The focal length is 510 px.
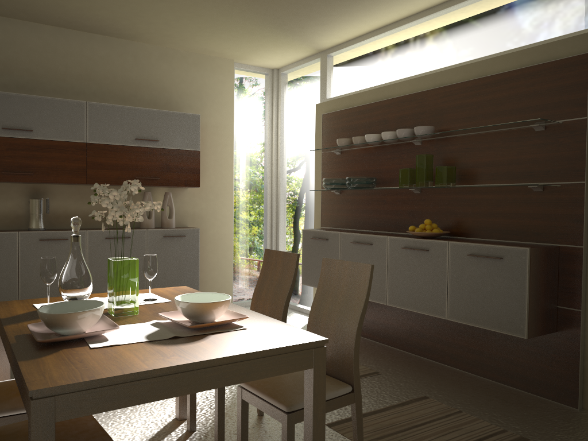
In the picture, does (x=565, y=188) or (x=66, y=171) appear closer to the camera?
(x=565, y=188)

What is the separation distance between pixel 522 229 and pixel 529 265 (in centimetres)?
46

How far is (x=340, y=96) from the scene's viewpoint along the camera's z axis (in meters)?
5.43

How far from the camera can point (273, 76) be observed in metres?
6.47

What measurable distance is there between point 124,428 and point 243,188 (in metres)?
3.77

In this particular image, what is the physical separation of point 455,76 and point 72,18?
3.50 metres

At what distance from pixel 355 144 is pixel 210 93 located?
2.13 meters

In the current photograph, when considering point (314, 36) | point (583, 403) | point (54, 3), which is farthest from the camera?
point (314, 36)

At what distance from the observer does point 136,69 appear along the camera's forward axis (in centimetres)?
542

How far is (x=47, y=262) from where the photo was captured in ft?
7.76

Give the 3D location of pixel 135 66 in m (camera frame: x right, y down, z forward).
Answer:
(-1.68, -1.63, 5.41)

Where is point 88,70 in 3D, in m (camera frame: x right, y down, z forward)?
(-2.08, -1.51, 5.15)

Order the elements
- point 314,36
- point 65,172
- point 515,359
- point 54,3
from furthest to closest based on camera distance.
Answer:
point 314,36
point 65,172
point 54,3
point 515,359

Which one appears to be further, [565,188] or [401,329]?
[401,329]

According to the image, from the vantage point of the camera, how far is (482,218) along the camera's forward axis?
3.82 meters

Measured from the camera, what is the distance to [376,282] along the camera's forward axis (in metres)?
4.29

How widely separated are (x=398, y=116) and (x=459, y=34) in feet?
2.69

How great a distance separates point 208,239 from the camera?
5.95m

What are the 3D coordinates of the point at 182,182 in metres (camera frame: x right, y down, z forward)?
(-1.18, -0.40, 5.39)

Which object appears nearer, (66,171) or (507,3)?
(507,3)

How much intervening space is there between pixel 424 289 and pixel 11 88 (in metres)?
4.14

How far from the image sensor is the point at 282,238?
6435 mm

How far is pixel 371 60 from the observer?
5.05 meters
